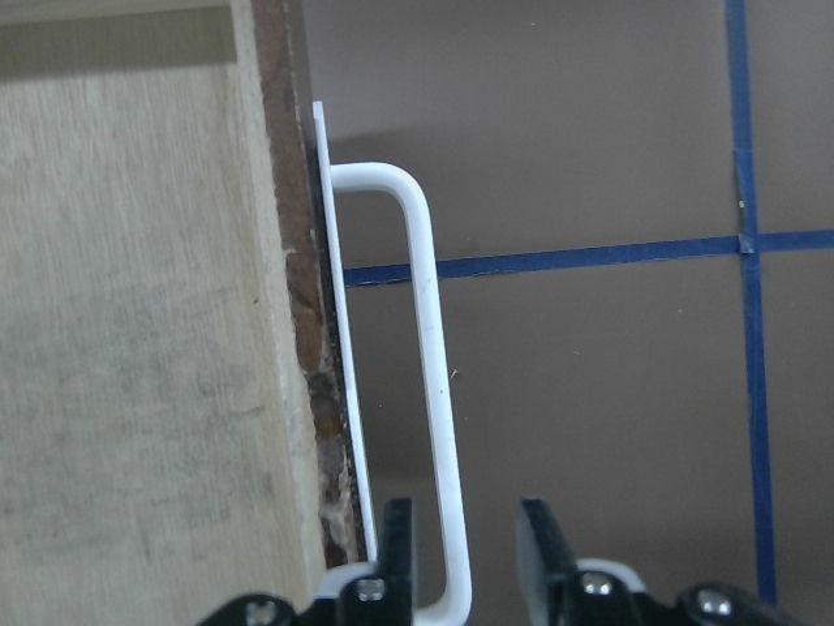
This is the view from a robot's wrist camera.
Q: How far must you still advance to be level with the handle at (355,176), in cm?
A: 7.4 cm.
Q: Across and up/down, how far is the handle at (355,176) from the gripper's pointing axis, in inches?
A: 1.4 in left, then 4.1 in up.
